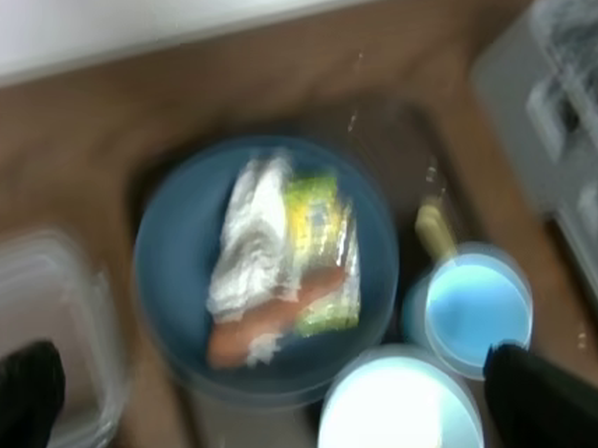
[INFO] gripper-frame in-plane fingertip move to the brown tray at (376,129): 10.1 centimeters right, then 5.6 centimeters down
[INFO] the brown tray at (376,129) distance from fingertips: 38.0 centimeters
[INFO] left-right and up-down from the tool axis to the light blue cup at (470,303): 15.2 centimeters right, then 14.8 centimeters down
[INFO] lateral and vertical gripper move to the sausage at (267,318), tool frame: 0.4 centimeters left, then 16.3 centimeters down
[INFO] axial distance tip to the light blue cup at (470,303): 20.9 centimeters
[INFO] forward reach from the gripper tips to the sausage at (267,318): 20.9 centimeters
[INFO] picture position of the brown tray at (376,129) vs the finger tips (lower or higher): higher
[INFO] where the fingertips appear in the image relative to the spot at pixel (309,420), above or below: above
